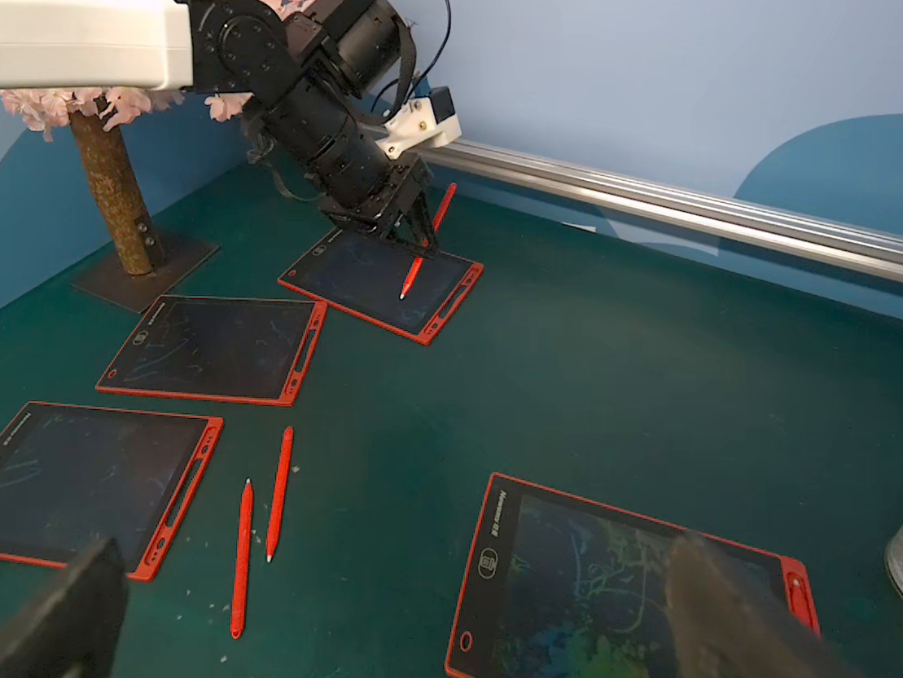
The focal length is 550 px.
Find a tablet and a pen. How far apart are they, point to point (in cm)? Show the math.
Tablet: at (563, 642), depth ~ 37.2 cm
Pen: at (281, 482), depth ~ 48.4 cm
Difference across the image ~ 22.2 cm
Depth difference = 48.4 - 37.2 = 11.2 cm
Distance = sqrt(difference across the image**2 + depth difference**2) = sqrt(22.2**2 + 11.2**2) = 24.9 cm
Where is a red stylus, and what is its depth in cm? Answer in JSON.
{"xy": [243, 543], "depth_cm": 44.4}
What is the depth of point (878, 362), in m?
0.53
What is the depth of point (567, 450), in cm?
48.8
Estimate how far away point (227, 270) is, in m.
0.75
